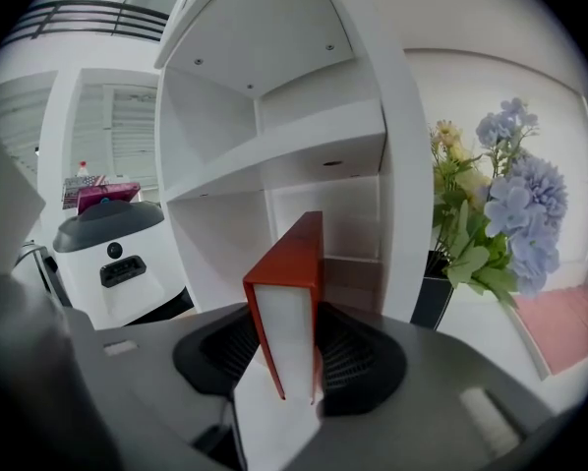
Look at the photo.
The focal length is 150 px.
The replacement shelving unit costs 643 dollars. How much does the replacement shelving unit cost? 643 dollars
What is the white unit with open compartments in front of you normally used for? Storage
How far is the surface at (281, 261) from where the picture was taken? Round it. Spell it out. Four inches.
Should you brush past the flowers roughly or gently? Gently
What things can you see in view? I can see a red-covered book held in black gripper fingers, white shelves, blue and yellow flowers in a dark pot, and a white and grey machine.
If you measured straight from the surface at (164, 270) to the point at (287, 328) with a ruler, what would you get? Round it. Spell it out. Twenty-four inches.
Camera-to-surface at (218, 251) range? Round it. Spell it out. Ten inches.
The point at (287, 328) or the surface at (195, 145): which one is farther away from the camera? The surface at (195, 145).
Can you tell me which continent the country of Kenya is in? Africa
